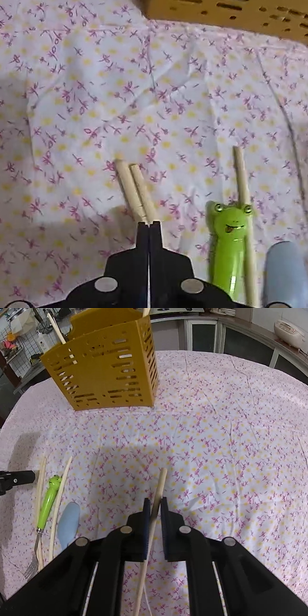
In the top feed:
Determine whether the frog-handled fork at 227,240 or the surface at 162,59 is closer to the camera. The frog-handled fork at 227,240.
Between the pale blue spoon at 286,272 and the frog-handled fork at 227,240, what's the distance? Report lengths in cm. ~5.2 centimetres.
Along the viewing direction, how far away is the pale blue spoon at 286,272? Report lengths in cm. ~14.8 centimetres.
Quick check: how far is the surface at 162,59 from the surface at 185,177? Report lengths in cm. ~7.4 centimetres.
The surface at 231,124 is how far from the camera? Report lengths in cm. ~16.6 centimetres.
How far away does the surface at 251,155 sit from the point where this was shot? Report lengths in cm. ~16.4 centimetres.
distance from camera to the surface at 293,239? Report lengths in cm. ~15.7 centimetres.
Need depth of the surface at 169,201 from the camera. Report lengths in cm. ~14.6 centimetres.
